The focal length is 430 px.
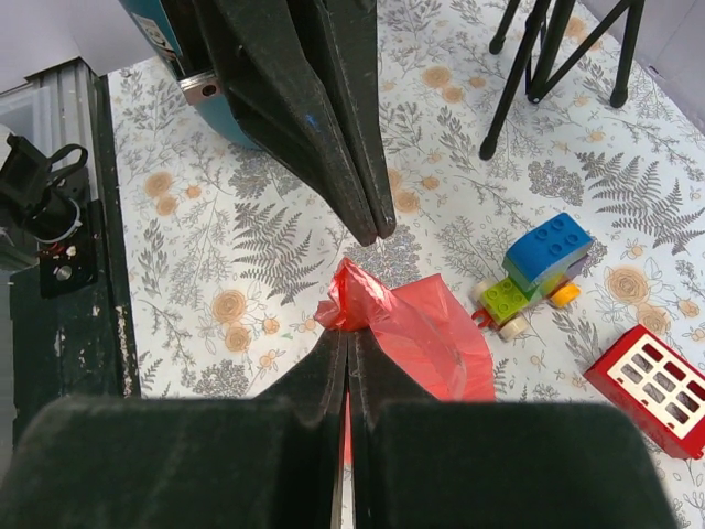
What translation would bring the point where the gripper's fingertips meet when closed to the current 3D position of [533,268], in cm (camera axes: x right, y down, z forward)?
(14.3, -2.0, 19.0)

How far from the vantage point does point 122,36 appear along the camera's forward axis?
2.285 feet

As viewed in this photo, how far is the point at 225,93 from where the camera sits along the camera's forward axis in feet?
0.542

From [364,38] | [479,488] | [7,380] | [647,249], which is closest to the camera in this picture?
[479,488]

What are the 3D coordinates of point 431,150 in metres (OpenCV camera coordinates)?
(0.098, -0.149, 0.542)

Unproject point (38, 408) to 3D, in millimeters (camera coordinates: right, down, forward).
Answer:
(-347, 153, 472)

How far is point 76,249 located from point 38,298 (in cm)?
7.4

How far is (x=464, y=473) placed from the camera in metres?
0.031

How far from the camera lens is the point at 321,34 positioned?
132mm

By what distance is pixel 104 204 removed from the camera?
58.0 centimetres

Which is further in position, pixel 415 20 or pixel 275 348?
pixel 415 20

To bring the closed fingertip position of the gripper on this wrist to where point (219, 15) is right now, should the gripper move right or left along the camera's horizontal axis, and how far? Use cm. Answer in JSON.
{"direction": "left", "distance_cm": 4.1}

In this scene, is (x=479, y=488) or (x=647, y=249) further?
(x=647, y=249)

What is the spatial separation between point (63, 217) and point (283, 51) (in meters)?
0.534

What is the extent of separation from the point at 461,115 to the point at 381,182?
46.0cm

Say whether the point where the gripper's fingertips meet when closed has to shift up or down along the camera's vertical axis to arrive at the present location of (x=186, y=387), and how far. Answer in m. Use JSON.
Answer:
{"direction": "down", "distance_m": 0.106}

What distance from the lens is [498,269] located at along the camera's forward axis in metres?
0.467

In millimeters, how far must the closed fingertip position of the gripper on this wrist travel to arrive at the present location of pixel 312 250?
362

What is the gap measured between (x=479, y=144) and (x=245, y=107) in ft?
1.391

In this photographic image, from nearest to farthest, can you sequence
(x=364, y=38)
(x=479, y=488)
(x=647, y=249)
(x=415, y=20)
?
(x=479, y=488)
(x=364, y=38)
(x=647, y=249)
(x=415, y=20)

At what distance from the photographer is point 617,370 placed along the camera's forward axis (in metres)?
0.380

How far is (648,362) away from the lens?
37.9 cm

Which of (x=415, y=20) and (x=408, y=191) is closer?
(x=408, y=191)

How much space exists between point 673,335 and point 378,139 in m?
0.421

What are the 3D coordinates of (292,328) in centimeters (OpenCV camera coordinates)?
(-6.6, 6.5, 47.0)

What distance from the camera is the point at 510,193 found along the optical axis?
1.650 feet

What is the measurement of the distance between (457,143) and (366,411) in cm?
51.9
